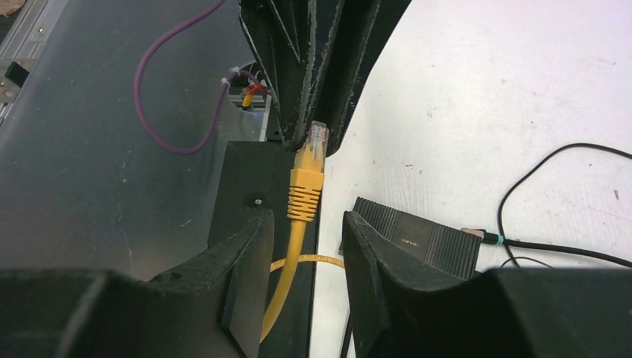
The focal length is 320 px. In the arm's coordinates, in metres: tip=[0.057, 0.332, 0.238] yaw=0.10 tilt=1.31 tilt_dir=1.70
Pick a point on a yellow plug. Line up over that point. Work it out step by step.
Yellow plug: at (305, 175)
Going straight down, the gripper lands at: (307, 218)
Error right in the image ~ 0.001 m
Error up in the image ~ 0.013 m
Image right, in the arm's axes = (cos(yaw), sin(yaw)) = (cos(0.10), sin(0.10)) = (0.995, 0.100)
Image up, in the arm's axes = (-sin(yaw), cos(yaw)) = (-0.100, 0.995)
Move = error right * image right + error up * image up = 0.001 * (0.995, 0.100) + 0.013 * (-0.100, 0.995) = (0.000, 0.013) m
New position = tip + move = (0.057, 0.332) + (0.000, 0.013) = (0.057, 0.345) m
Length of the move = sqrt(0.000**2 + 0.013**2) = 0.013 m
Already lined up (within 0.02 m)? 0.013 < 0.02, so yes
